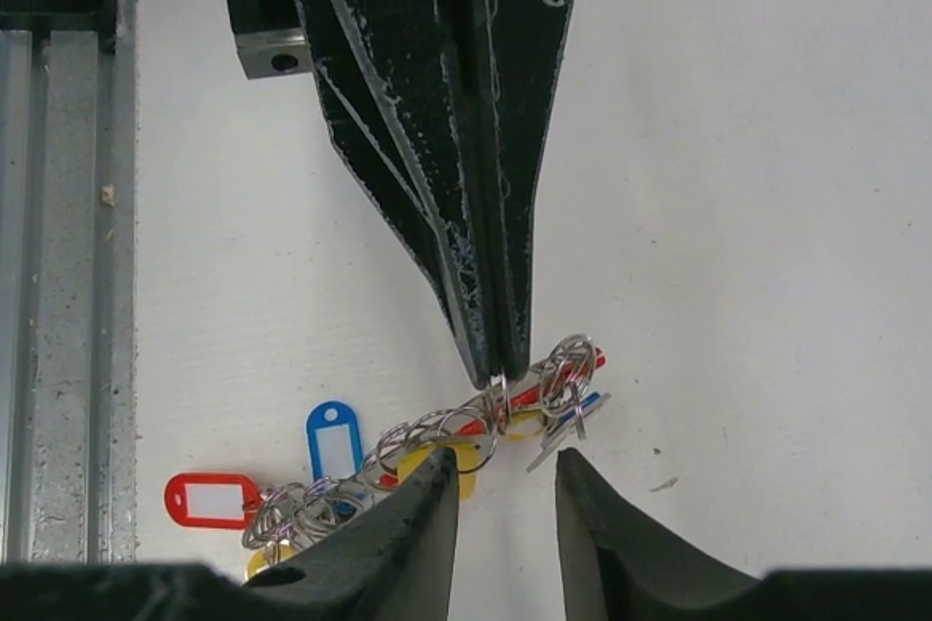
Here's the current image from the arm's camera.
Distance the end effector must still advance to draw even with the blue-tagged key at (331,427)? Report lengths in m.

Something like 0.080 meters.

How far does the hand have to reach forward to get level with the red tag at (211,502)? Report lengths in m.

It's 0.045 meters.

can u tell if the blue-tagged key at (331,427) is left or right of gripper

The answer is left.

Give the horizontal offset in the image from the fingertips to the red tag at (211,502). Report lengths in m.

Approximately 0.125 meters left.

